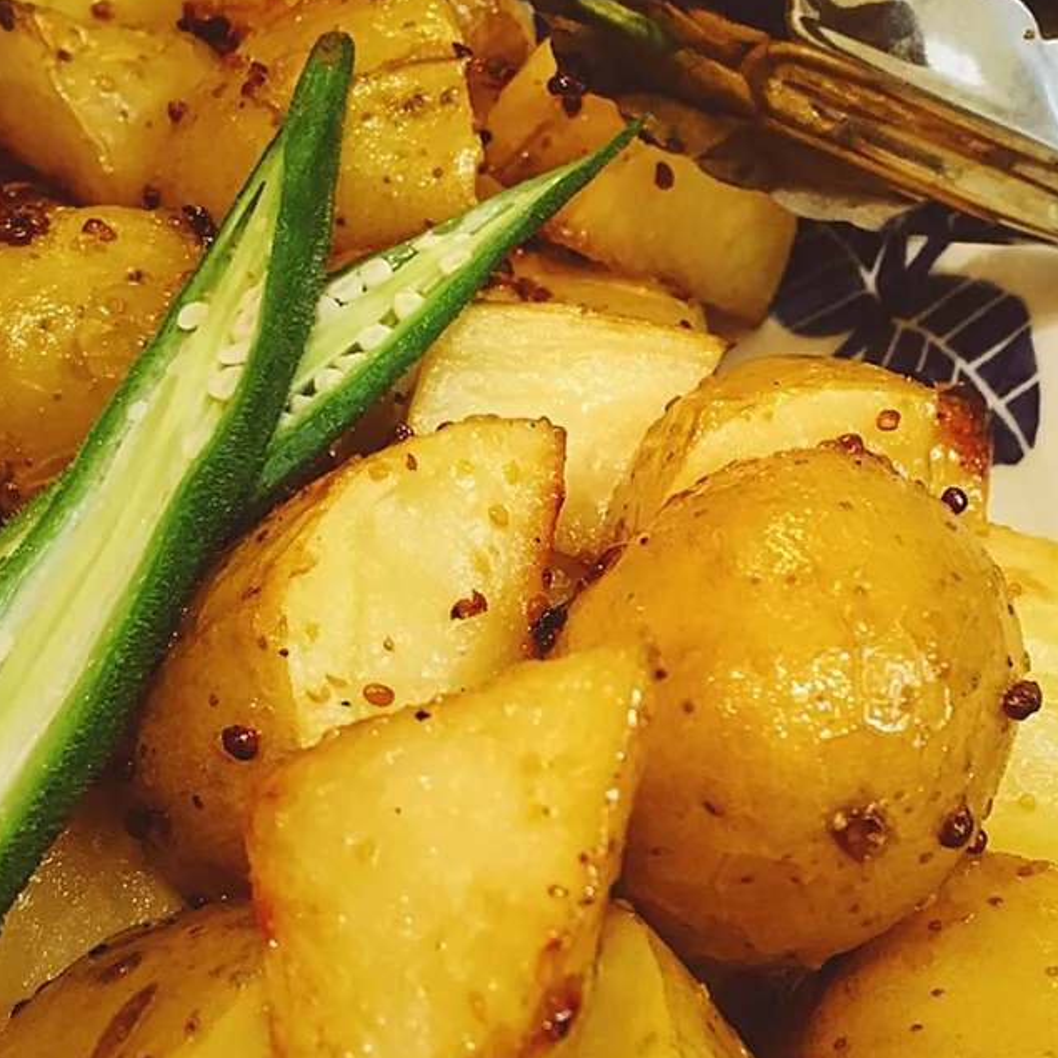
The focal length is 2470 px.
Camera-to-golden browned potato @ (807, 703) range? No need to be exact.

20 centimetres.

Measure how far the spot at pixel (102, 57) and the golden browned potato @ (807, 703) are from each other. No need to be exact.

10 centimetres.

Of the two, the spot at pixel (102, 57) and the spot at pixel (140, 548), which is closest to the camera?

The spot at pixel (140, 548).

